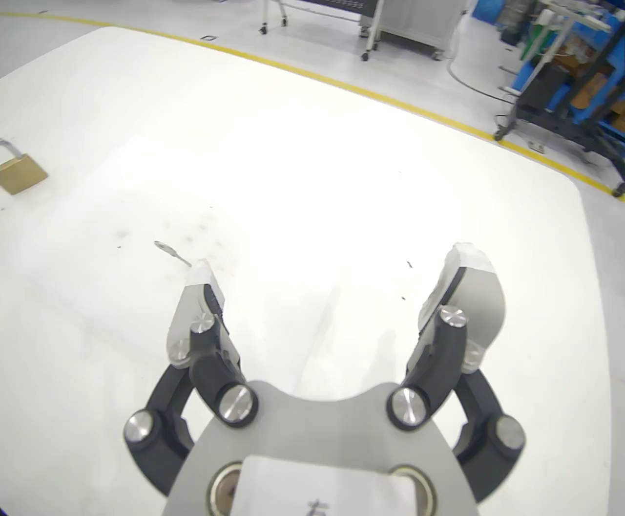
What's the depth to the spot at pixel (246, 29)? Relative to the camera, the spot at pixel (246, 29) sits at a depth of 2635 millimeters.
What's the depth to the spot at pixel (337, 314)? Relative to the camera, the spot at pixel (337, 314) sits at a depth of 429 millimeters.
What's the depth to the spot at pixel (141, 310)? Relative to the camera, the spot at pixel (141, 310) sits at a depth of 403 millimeters.
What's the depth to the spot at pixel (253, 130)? Relative to the camera, the spot at pixel (253, 130) sits at a depth of 694 millimeters.
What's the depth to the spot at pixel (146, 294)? Relative to the camera, the spot at pixel (146, 294) sits at a depth of 420 millimeters.
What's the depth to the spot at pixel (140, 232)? Relative to the camera, the spot at pixel (140, 232) sits at a depth of 485 millimeters.
